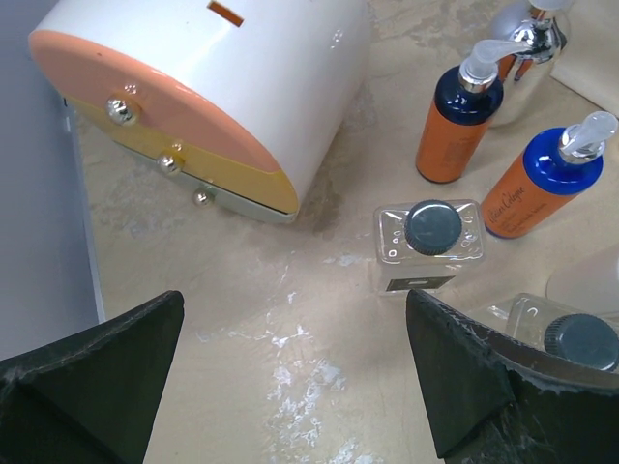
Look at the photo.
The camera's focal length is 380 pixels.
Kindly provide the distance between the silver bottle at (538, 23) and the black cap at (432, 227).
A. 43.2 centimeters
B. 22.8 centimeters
B.
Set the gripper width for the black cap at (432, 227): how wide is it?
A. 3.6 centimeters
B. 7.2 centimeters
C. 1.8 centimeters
A.
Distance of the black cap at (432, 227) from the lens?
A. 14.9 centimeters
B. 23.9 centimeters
B.
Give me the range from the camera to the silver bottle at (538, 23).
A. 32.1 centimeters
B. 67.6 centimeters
A.
